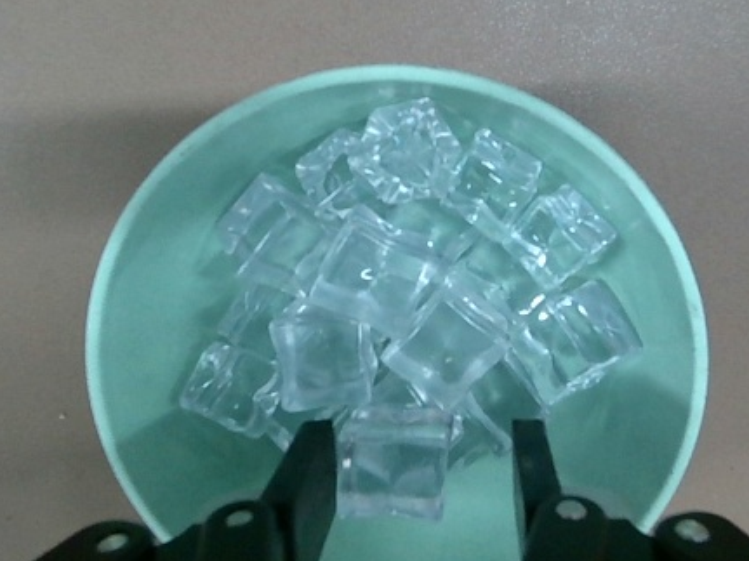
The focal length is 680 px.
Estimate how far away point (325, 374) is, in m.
0.163
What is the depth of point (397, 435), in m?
0.152
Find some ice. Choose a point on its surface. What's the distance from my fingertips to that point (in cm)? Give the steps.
Where the fingertips would meet: at (422, 455), depth ≈ 16.4 cm
Ice: at (390, 447), depth ≈ 15.1 cm
Ahead = object depth - fingertip depth = 15.1 - 16.4 = -1.3 cm
Right of the fingertips ≈ -0.6 cm
Down from the fingertips ≈ -0.7 cm
Distance = √(ahead² + right² + down²) = √((-1.3)² + (-0.6)² + (-0.7)²) = 1.6 cm
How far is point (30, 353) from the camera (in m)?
0.199
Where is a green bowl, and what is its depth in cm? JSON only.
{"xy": [623, 435], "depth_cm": 15.3}
